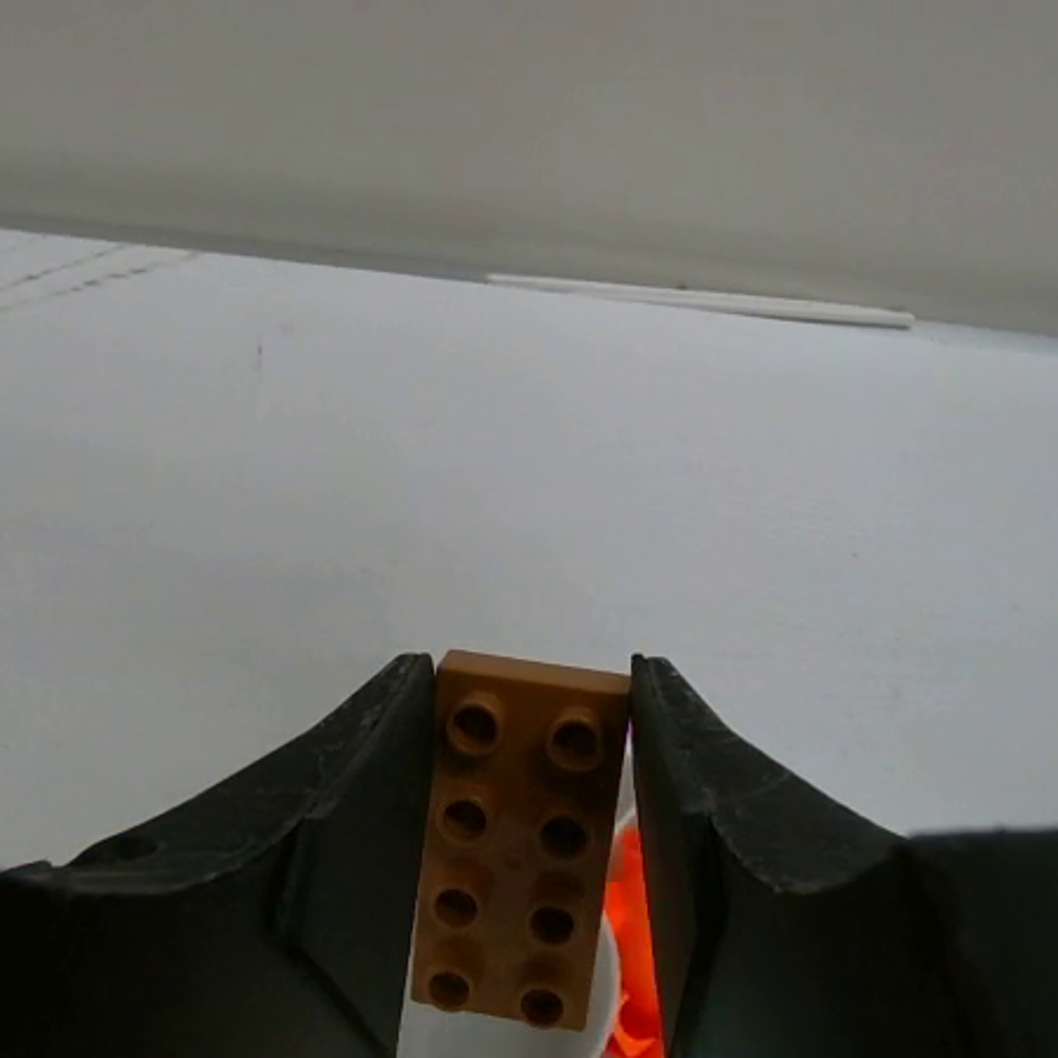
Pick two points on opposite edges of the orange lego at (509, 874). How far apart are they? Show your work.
Actual size: about 5.9 cm
Opposite edges: (491, 1015), (537, 664)
Apparent size = sqrt((537 - 491)^2 + (1015 - 664)^2) = 354 px
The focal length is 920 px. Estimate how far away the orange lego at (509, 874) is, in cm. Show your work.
Depth = focal length * actual size / apparent size = 920 * 5.9 / 354 = 15.3 cm
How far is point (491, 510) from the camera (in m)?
0.41
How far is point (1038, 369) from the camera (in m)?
0.49
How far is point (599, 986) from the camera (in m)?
0.21
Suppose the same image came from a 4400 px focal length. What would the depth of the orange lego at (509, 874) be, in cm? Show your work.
Depth = focal length * actual size / apparent size = 4400 * 5.9 / 354 = 73.3 cm
